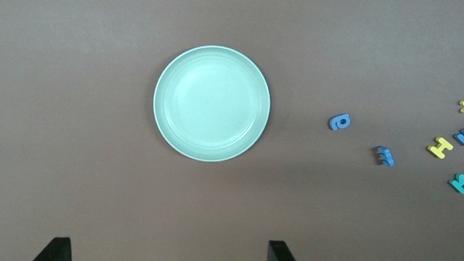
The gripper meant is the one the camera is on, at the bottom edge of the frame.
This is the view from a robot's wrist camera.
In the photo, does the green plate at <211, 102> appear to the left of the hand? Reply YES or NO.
NO
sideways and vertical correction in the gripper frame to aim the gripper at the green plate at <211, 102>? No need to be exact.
Move the gripper 4cm to the right and 7cm up.
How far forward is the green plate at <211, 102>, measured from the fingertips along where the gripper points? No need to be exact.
Estimated 44cm.
